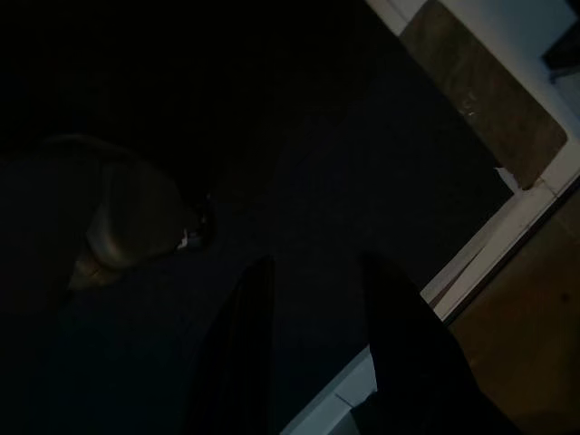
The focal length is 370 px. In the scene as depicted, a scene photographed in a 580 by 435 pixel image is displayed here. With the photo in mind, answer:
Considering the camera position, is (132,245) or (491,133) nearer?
(132,245)

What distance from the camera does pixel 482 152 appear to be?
743 mm

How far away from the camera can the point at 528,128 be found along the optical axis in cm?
77.5

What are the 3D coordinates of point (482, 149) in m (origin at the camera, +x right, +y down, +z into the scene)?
(0.403, -0.125, 0.742)

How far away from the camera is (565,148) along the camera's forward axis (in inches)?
31.95

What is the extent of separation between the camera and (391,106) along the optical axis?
0.68 m

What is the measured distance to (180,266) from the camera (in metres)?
0.64

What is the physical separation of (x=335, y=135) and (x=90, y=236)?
0.50 metres

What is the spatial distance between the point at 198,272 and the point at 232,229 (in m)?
0.10

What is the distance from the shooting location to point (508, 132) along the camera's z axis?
2.512 feet

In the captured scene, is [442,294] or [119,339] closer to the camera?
[119,339]

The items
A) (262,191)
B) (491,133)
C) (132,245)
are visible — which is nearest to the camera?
(132,245)

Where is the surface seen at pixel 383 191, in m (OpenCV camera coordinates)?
(0.183, -0.034, 0.689)

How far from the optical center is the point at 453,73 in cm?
72.2

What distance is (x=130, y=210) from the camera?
24.8cm

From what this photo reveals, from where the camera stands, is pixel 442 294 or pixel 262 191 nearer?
pixel 262 191

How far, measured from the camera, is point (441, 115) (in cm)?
71.1

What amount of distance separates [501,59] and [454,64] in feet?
0.37

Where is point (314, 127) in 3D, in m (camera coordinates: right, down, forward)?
(0.048, -0.144, 0.635)

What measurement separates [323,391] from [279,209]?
39.5 centimetres

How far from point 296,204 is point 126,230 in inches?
16.71

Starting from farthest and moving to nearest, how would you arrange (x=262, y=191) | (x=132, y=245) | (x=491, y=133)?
(x=491, y=133) > (x=262, y=191) > (x=132, y=245)

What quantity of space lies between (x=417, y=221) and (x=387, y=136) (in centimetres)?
18.1
